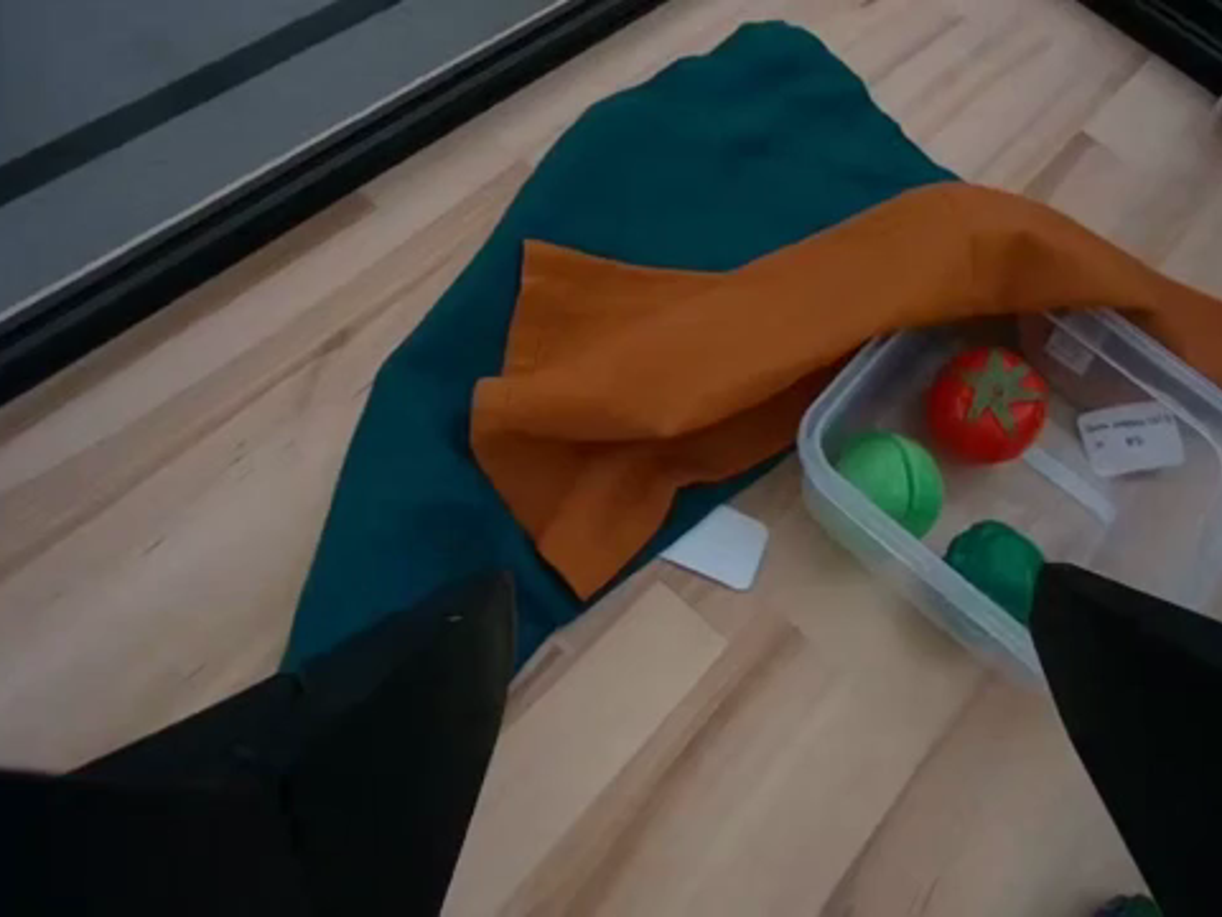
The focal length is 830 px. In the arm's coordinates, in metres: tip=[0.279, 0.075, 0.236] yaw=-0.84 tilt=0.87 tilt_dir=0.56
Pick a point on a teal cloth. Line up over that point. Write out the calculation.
Teal cloth: at (619, 230)
Going straight down, the gripper lands at: (602, 816)
Offset right in the image ≈ -0.011 m (as if seen from straight overhead; perspective puts the point's pixel right of the landing spot)
Offset up in the image ≈ 0.280 m
Image right, in the arm's axes = (cos(yaw), sin(yaw)) = (cos(-0.84), sin(-0.84)) = (0.667, -0.745)
Image up, in the arm's axes = (-sin(yaw), cos(yaw)) = (0.745, 0.667)
Move = offset right · image right + offset up · image up = -0.011 · (0.667, -0.745) + 0.280 · (0.745, 0.667) = (0.201, 0.195) m
Goal = tip + move = (0.279, 0.075) + (0.201, 0.195) = (0.480, 0.270) m
Distance to move = √(0.201² + 0.195²) = 0.280 m
Already lined up (within 0.02 m)? 0.280 ≥ 0.02, so no
